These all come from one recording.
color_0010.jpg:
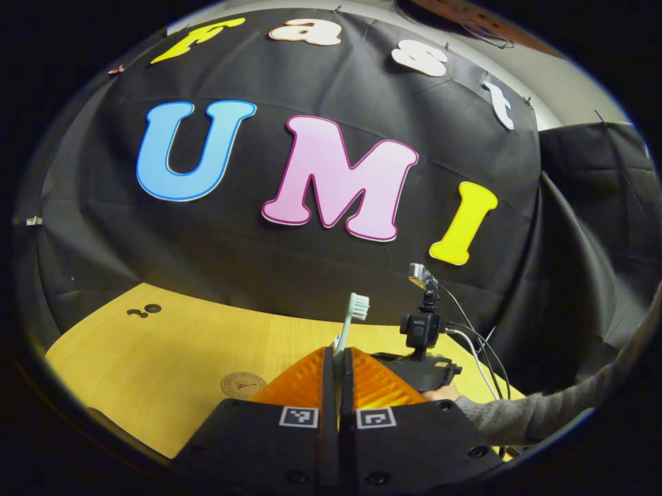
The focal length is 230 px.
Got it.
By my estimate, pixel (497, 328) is 0.734 metres from the camera.
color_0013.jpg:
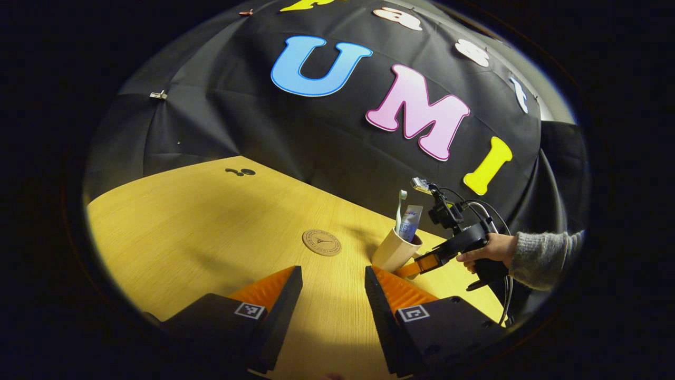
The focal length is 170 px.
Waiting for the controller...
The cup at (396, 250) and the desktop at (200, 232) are 0.370 metres apart.
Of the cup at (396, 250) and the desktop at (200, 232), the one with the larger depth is the cup.
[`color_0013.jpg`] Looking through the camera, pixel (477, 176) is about 0.552 metres away.
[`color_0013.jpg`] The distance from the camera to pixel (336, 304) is 0.205 metres.
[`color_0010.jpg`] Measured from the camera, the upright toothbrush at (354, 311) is 0.164 metres away.
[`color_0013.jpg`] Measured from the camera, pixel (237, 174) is 0.471 metres away.
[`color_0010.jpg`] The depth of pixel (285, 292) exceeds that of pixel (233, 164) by 0.150 metres.
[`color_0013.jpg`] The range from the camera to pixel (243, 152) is 0.610 metres.
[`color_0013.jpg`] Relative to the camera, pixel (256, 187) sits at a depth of 0.459 metres.
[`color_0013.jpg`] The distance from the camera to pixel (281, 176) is 0.626 metres.
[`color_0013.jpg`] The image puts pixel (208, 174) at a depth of 0.386 metres.
